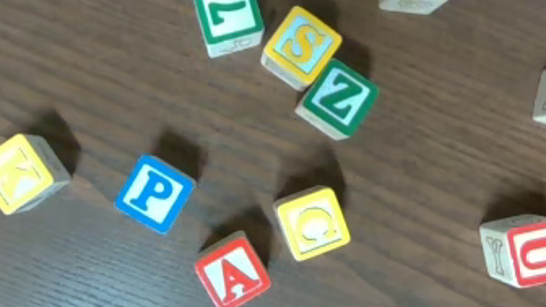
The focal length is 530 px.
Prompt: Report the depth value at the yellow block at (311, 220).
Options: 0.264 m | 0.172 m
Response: 0.264 m

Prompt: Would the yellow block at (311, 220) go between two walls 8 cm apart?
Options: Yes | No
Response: Yes

